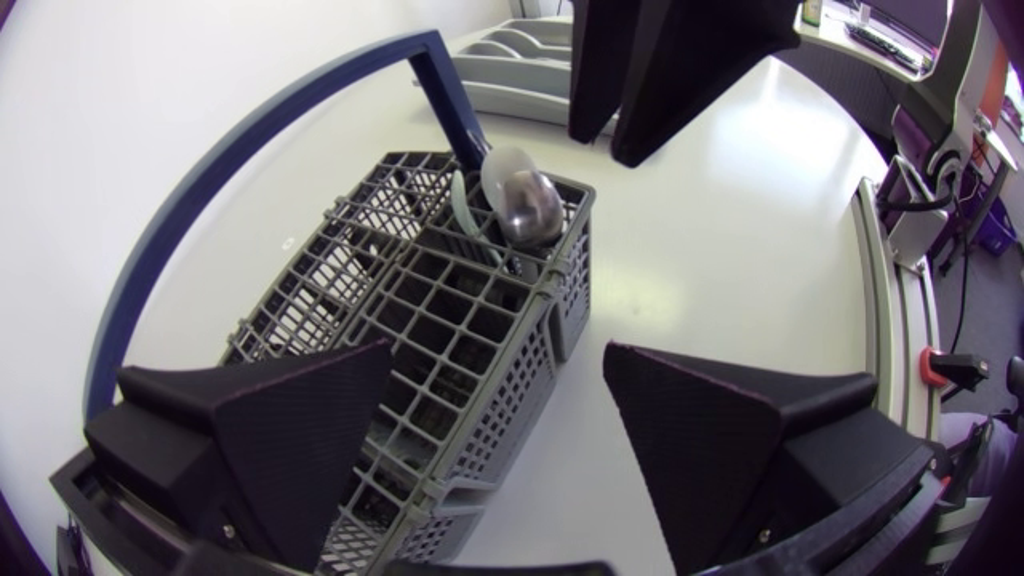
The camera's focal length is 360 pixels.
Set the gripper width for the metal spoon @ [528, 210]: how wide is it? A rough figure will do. 0.03 m.
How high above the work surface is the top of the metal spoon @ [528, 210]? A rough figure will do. 0.15 m.
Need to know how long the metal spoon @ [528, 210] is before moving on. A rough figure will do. 0.05 m.
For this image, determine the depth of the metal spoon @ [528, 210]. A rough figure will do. 0.15 m.
